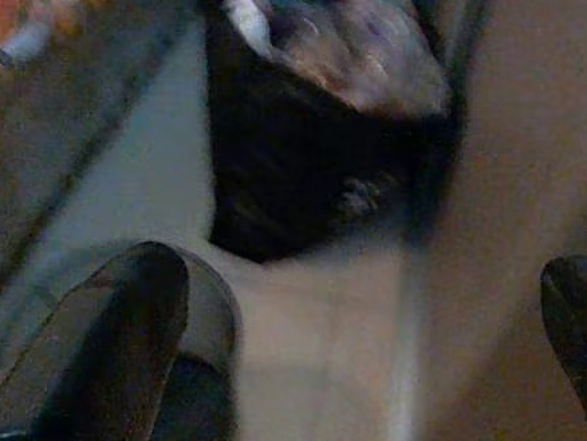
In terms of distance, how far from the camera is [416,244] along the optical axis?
96.9 cm

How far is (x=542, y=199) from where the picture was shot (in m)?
0.483

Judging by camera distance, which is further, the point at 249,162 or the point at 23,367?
the point at 249,162

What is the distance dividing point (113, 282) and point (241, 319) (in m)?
0.822

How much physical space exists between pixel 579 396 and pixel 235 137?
32.09 inches

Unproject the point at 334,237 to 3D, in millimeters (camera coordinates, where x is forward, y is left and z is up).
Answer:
(995, -74, -32)

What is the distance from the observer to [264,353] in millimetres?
858

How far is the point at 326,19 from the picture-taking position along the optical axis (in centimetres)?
88.7

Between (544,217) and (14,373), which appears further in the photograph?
(544,217)

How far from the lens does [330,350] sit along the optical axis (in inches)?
34.02

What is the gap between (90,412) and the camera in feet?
0.214

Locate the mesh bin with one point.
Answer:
[185,374]

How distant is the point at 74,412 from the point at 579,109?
466 millimetres

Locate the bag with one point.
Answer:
(319, 107)

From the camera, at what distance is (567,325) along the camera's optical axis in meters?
0.093

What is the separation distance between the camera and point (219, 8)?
93.3 cm

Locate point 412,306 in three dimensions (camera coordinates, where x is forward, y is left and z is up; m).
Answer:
(0.895, -0.196, -0.142)

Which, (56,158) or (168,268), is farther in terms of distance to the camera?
(56,158)
